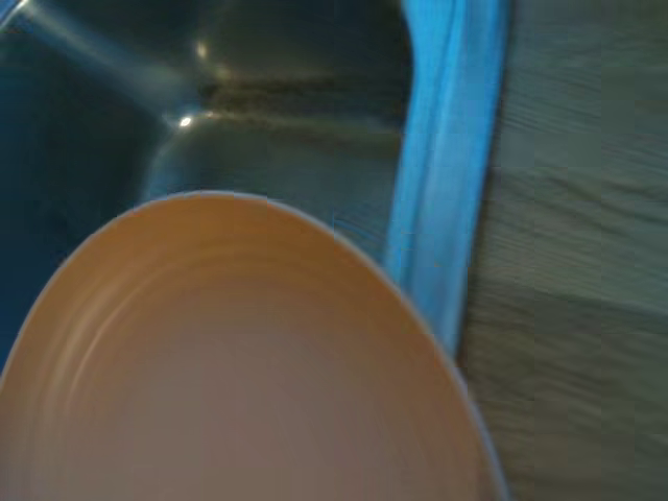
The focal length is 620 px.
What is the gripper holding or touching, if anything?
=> No gripper fingers are visible, so the photo doesn't show whether it is holding or touching anything.
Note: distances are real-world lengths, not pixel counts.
How far do you reckon point (112, 195) is from point (98, 76)? Answer in a sentence.
=> It comes to 11.2 cm.
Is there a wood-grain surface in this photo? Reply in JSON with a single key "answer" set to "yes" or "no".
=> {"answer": "yes"}
Checking: how far is the point at (282, 136) from my camera right now? Tell me briefly.
=> Roughly 57.5 cm.
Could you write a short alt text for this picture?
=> A blurry close-up of a smooth orange dish overlapping the edge of a metal sink set in a wood-grain counter.
Straight-line distance, the point at (282, 136) to point (112, 139)? Tell me briefly.
=> approx 17.2 cm
What distance is point (48, 135) from the camera at? Tell me briefly.
=> Around 56.2 cm.
